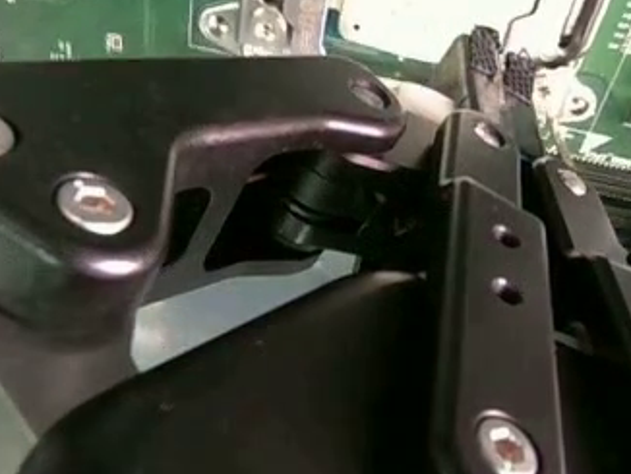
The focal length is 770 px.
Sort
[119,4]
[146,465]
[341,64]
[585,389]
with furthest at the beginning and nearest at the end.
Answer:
[119,4] → [341,64] → [585,389] → [146,465]

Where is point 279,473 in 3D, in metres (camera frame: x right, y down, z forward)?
(-0.003, 0.020, 0.066)

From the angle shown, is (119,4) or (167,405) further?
(119,4)

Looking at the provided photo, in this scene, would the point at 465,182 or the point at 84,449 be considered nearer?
the point at 84,449

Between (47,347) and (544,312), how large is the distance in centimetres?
5.4

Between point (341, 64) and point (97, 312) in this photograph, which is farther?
point (341, 64)

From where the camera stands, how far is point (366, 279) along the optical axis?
0.094 m

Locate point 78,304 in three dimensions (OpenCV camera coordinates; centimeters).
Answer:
(-2.2, 0.7, 7.6)

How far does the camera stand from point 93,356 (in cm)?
7.9

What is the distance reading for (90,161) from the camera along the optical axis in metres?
0.084

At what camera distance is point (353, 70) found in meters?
0.125

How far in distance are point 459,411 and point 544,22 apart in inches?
5.23

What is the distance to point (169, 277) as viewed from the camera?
0.102 meters

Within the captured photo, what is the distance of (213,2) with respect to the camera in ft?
0.626

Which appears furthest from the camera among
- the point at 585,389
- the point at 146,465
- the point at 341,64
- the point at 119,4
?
the point at 119,4

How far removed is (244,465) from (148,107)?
0.048 metres

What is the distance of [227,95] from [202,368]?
0.145 ft

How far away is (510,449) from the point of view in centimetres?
6.7

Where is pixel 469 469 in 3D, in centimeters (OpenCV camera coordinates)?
(1.3, 2.0, 6.4)

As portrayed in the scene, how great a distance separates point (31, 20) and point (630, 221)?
0.168 meters

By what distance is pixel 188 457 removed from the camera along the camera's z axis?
64 mm

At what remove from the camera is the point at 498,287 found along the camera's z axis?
89mm

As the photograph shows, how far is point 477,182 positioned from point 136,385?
0.062 m
